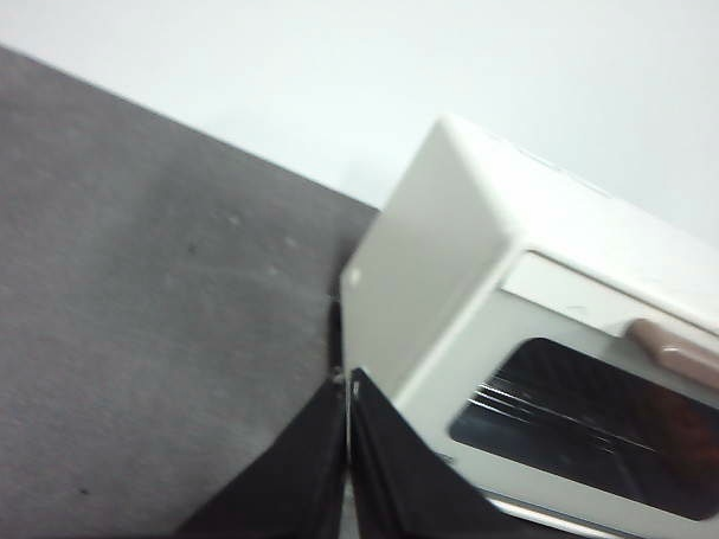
Q1. need to line the fingers up with the beige handle located at (675,353), which way, left or right?
A1. right

Q2. how far do I still have to push forward to be even with the beige handle located at (675,353)
A2. 11.4 cm

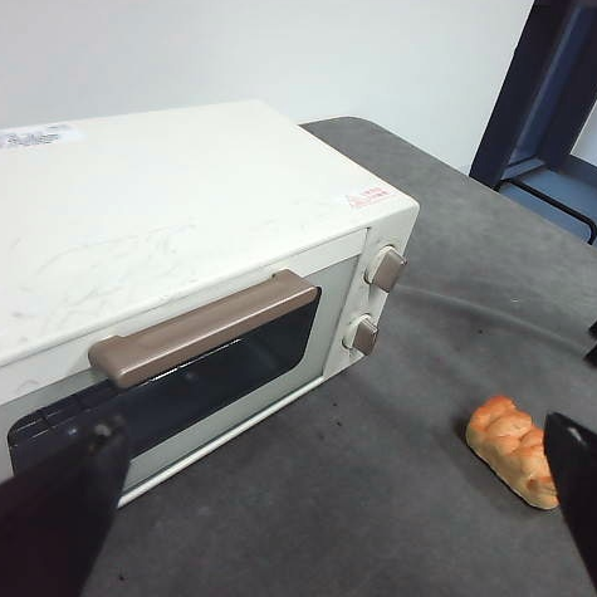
Q3. need to line the fingers up with the bread located at (503,436), which way, left or right?
A3. right

Q4. how far do I still have to push forward to be even with the bread located at (503,436)
A4. 33.2 cm

